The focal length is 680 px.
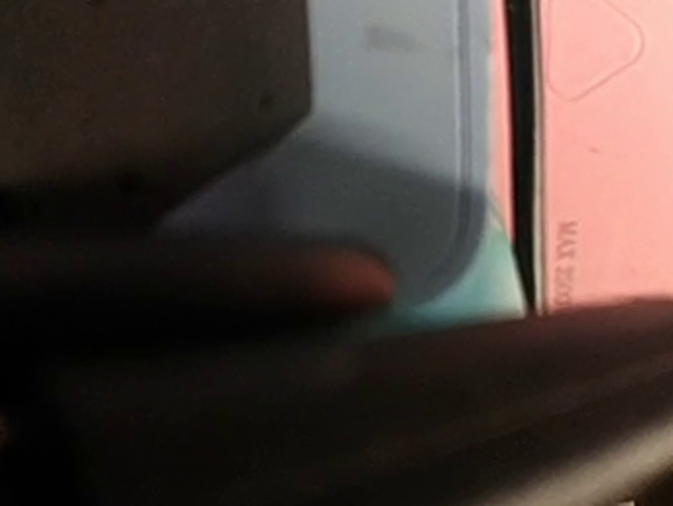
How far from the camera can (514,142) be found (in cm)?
6.9

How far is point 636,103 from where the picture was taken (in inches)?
3.12

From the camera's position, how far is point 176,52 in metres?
0.037

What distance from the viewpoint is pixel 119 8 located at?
3.2 cm

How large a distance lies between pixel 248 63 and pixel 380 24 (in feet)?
0.035

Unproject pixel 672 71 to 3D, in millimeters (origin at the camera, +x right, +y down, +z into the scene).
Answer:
(42, -24, 77)

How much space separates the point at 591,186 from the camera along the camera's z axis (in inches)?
3.37

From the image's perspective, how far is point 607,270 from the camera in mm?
91

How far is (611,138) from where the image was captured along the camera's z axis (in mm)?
82

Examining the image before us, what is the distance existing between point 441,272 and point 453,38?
1.8 centimetres

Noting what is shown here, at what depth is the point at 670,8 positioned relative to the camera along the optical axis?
74 millimetres

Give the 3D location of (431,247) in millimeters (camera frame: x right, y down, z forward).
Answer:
(8, 0, 53)

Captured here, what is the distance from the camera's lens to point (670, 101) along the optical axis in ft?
0.258

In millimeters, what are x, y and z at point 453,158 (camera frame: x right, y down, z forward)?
(9, -7, 50)
